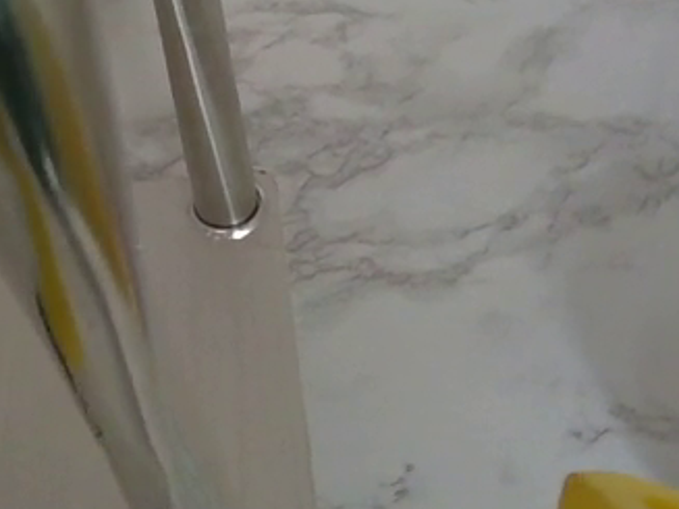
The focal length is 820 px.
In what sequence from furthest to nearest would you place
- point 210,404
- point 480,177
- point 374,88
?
point 374,88 → point 480,177 → point 210,404

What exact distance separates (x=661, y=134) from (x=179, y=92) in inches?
10.59

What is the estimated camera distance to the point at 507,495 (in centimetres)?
32.2

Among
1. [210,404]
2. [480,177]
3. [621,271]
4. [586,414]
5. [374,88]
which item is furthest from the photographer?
[374,88]

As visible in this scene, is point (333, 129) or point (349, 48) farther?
point (349, 48)

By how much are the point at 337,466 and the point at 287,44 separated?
0.254 m

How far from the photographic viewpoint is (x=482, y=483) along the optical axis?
0.324m

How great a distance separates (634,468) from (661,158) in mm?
163

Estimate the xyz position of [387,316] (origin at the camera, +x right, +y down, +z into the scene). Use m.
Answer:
(0.020, 0.027, 0.367)

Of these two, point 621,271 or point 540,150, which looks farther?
point 540,150

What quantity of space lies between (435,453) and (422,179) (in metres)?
0.141

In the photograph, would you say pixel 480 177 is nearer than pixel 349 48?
Yes

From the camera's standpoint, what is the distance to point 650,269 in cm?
38.1

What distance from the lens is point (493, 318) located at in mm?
366

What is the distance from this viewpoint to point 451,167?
0.417 metres

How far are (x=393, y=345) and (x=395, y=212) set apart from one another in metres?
0.072

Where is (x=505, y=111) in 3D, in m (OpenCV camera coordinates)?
(0.086, -0.076, 0.440)

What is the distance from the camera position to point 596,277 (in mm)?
378

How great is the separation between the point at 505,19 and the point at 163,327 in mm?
300

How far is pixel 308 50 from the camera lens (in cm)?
47.1

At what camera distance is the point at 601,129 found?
431 mm

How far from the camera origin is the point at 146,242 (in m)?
0.309

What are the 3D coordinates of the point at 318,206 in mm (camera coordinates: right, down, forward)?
(-11, -24, 404)
